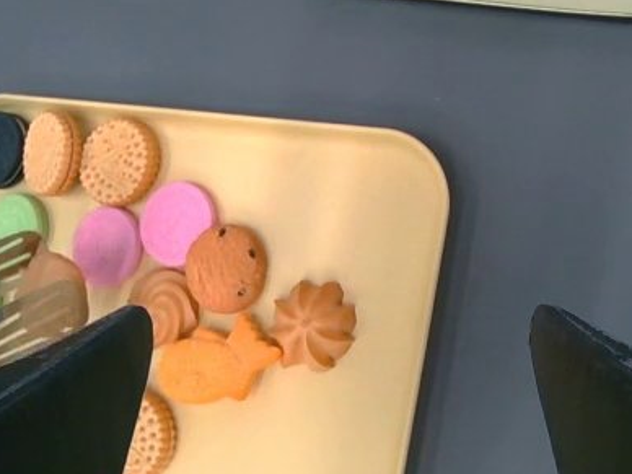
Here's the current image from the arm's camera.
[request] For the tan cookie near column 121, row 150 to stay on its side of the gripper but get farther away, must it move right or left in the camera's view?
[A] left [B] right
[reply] [A] left
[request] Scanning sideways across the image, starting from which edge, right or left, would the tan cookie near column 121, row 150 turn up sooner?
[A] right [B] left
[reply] [B] left
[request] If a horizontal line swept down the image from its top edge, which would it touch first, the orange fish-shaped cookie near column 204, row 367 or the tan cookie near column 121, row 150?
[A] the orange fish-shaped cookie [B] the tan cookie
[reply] [B] the tan cookie
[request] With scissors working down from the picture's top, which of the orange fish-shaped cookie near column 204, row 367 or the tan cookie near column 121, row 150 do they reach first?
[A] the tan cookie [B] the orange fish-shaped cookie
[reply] [A] the tan cookie
